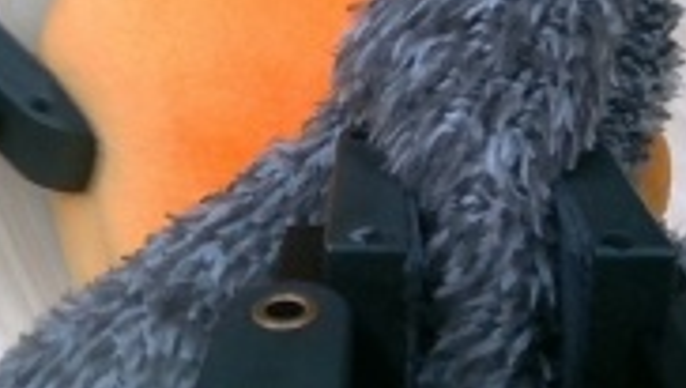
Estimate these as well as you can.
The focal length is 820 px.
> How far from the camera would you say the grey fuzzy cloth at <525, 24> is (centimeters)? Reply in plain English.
From the viewpoint of this photo, the grey fuzzy cloth at <525, 24> is 8.6 centimeters away.
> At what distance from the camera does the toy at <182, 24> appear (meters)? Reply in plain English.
The distance from the camera to the toy at <182, 24> is 0.150 meters.
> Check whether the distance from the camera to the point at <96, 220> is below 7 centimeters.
no
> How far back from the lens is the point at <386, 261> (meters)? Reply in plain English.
The point at <386, 261> appears at a camera distance of 0.072 meters.
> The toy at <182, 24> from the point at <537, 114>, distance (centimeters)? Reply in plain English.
The 3D distance between the toy at <182, 24> and the point at <537, 114> comes to 8.6 centimeters.
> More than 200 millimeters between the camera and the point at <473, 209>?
no
